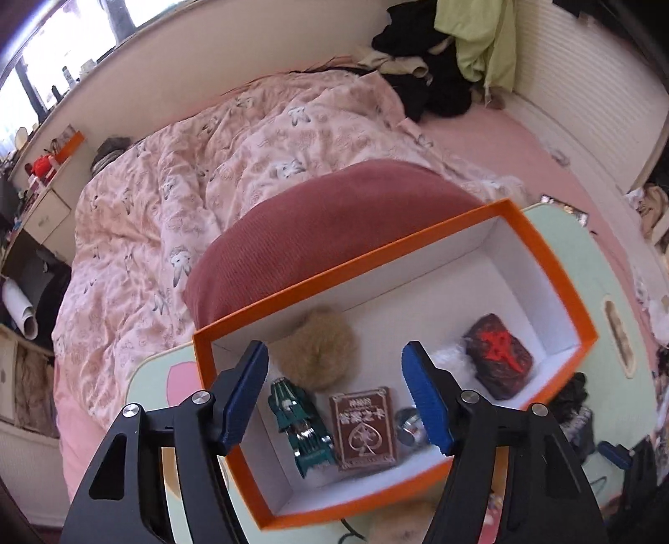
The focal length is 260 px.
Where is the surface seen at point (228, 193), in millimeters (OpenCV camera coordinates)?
(-206, -172, 457)

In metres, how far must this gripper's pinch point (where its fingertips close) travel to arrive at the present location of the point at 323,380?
0.06

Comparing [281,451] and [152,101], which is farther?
[152,101]

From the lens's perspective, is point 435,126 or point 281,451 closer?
point 281,451

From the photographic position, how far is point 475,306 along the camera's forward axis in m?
0.19

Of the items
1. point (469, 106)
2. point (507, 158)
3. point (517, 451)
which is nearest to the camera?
point (517, 451)

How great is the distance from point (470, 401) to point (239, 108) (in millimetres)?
873

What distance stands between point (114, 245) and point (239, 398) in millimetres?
719

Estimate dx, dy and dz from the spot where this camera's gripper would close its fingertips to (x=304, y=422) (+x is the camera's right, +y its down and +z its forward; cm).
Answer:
(-1.8, 5.6, 1.5)

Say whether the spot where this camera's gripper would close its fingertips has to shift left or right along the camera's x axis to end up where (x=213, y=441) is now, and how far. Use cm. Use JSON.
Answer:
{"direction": "left", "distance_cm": 3.4}

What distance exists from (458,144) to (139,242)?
832mm

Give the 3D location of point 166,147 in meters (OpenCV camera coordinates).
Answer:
(-0.470, -0.375, 0.537)

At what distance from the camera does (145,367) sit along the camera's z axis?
0.20 metres

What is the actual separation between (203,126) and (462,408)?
77.3 centimetres

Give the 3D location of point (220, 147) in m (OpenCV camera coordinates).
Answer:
(-0.294, -0.347, 0.558)

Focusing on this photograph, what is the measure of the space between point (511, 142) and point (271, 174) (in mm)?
733

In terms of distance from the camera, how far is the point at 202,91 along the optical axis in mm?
780

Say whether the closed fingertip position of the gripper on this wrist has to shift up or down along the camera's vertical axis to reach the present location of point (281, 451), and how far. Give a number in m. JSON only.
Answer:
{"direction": "down", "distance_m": 0.093}

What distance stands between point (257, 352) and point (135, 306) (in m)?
0.48

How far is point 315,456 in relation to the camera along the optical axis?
0.13 meters

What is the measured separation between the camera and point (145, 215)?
1.434 ft

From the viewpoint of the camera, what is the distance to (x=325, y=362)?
0.17 metres

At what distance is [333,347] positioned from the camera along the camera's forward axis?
0.18 metres

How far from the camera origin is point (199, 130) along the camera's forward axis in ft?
1.74

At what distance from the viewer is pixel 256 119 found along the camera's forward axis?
2.074 feet

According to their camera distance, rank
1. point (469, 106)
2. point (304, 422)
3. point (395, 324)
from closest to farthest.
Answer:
point (304, 422), point (395, 324), point (469, 106)

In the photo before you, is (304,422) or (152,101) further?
(152,101)
